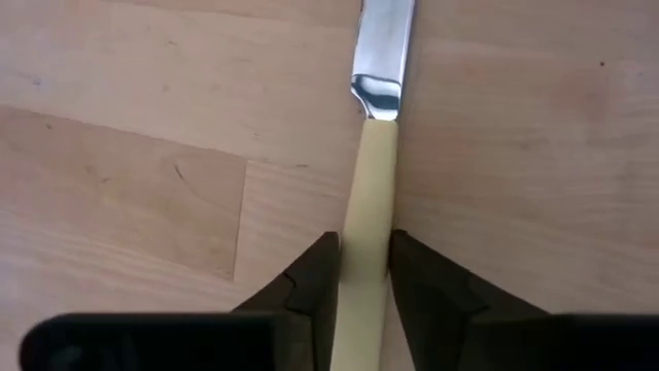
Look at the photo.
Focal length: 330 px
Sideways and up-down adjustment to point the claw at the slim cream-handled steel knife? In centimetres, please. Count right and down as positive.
(+0.5, -6.6)
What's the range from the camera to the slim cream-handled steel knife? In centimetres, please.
9.2
